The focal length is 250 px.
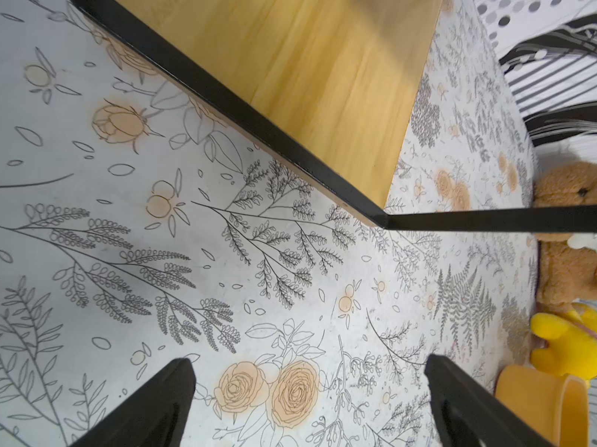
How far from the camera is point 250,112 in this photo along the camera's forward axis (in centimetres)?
13.8

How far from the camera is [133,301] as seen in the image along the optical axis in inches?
4.67

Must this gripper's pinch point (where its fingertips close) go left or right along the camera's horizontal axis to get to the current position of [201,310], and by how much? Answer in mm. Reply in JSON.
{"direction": "left", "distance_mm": 53}

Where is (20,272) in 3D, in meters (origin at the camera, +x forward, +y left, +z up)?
(0.099, 0.107, -0.018)

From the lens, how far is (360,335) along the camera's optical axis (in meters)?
0.198

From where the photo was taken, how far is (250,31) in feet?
0.463

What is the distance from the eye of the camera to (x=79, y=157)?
0.360ft

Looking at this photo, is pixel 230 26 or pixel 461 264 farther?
pixel 461 264

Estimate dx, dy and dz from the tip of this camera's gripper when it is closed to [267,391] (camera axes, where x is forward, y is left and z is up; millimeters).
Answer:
(59, 21, -45)

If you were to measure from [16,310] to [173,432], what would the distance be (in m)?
0.075

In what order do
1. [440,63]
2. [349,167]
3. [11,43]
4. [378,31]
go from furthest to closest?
[440,63]
[378,31]
[349,167]
[11,43]

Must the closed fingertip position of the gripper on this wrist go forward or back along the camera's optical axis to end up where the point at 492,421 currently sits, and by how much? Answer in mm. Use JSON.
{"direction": "back", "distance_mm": 35}

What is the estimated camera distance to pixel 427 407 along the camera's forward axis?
0.245 metres

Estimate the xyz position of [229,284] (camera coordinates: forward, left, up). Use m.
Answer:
(0.143, 0.039, -0.032)

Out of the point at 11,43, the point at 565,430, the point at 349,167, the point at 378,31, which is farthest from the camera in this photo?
the point at 565,430

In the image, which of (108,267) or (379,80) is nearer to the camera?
(108,267)

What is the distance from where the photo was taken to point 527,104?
0.412m

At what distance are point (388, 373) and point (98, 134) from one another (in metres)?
0.251

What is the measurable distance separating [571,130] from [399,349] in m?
0.486

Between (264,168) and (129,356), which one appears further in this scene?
(264,168)

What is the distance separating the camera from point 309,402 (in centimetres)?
17.0

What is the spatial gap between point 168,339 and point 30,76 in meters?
0.118

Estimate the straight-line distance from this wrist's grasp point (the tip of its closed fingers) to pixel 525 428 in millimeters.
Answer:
64

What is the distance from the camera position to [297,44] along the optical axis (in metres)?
0.158

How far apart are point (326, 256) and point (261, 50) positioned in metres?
0.128

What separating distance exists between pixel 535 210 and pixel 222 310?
0.168m

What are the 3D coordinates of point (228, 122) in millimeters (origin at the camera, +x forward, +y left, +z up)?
(136, 37, 51)
